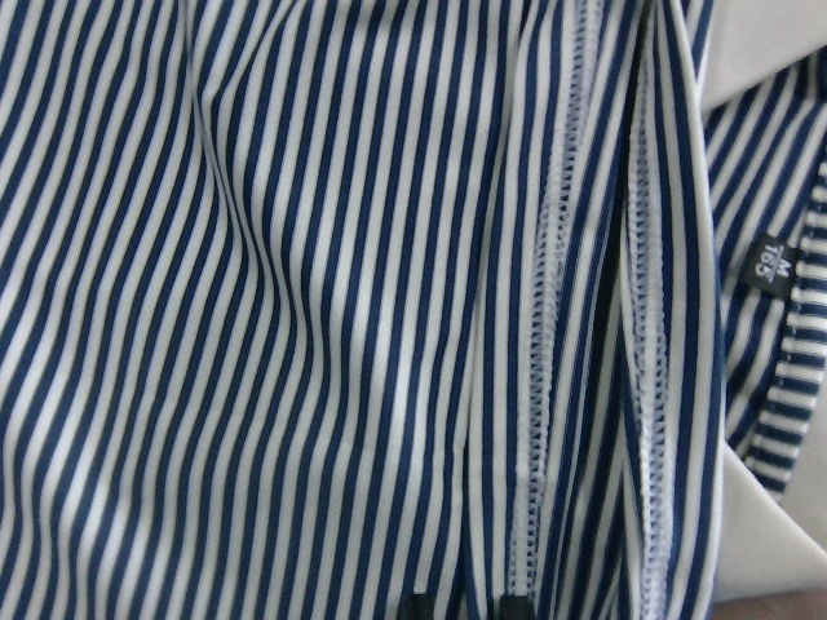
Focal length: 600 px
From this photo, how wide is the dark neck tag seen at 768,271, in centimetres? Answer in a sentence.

From the image, the width of the dark neck tag seen at 768,271 is estimated at 1.3 centimetres.

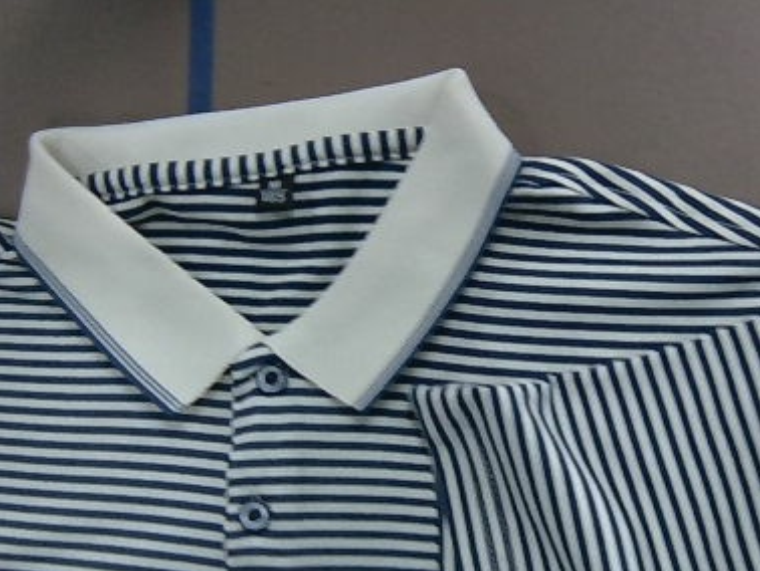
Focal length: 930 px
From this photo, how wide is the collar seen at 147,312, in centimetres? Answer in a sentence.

From the image, the width of the collar seen at 147,312 is estimated at 9.9 centimetres.

